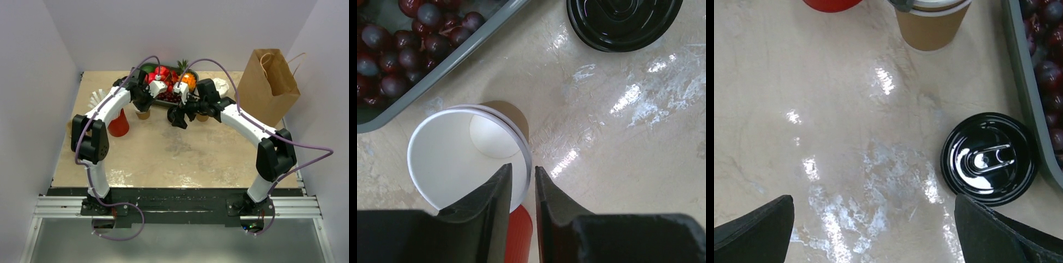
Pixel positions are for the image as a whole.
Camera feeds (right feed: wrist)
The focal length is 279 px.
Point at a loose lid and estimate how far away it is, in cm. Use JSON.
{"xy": [989, 160], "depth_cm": 27.8}
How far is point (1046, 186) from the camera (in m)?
0.289
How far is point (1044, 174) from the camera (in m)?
0.273
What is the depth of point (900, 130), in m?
0.316
